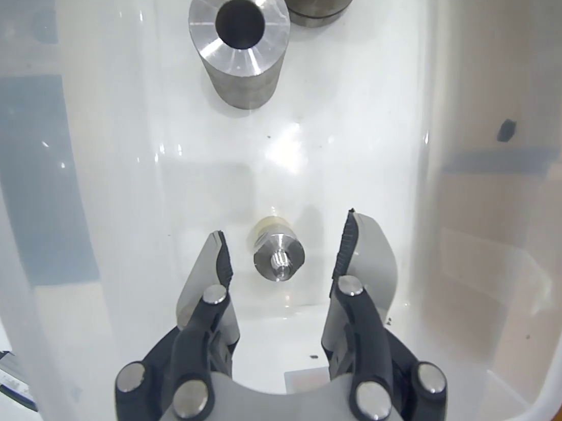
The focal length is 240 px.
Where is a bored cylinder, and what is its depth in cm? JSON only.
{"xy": [240, 39], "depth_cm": 9.3}
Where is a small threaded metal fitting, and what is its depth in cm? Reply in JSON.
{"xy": [277, 253], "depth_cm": 11.6}
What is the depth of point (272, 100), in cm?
14.1
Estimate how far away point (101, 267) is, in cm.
15.0
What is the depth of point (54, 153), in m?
0.131
